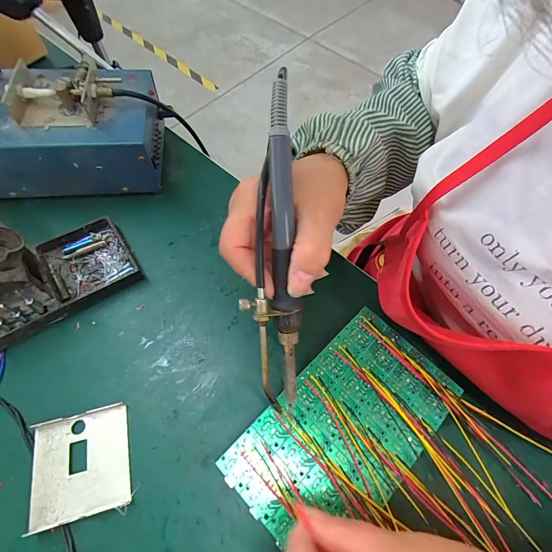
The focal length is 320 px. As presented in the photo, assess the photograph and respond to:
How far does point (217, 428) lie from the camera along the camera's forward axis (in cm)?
25.3

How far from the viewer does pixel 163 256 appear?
0.320 m

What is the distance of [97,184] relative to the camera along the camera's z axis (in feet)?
1.092

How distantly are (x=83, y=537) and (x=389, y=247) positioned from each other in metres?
0.364

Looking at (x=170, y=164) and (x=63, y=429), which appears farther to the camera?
(x=170, y=164)

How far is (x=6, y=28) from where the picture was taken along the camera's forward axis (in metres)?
0.397

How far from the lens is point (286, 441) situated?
23.8 centimetres

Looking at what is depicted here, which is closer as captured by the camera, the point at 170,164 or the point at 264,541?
the point at 264,541

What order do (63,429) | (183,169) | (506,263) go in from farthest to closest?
(183,169) → (63,429) → (506,263)

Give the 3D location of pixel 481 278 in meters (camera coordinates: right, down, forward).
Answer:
(0.148, 0.002, 0.229)

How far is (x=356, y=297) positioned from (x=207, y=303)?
0.487ft

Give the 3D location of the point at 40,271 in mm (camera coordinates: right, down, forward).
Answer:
(-209, -4, 283)

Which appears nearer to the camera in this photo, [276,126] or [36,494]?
[276,126]

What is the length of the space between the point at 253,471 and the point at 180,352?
0.364 feet

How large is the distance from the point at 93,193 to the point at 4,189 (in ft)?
0.268

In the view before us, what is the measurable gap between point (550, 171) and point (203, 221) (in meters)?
0.285

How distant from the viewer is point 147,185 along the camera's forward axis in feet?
1.118

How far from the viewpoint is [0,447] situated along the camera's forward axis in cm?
23.8

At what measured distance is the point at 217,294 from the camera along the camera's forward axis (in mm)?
305

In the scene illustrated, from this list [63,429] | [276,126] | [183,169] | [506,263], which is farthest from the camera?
[183,169]

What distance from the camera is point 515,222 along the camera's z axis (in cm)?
20.6

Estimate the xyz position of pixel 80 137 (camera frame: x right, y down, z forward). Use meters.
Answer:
(-0.180, -0.127, 0.293)

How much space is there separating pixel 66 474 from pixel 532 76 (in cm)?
40.5
